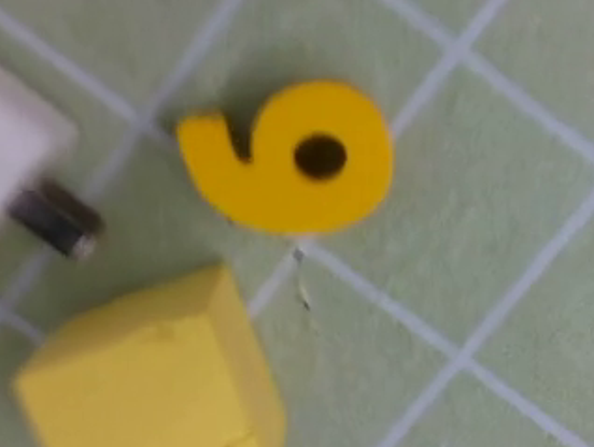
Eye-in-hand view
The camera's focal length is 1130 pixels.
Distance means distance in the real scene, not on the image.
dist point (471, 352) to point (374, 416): 2.3 cm
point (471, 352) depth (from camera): 21.8 cm
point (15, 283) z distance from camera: 21.8 cm
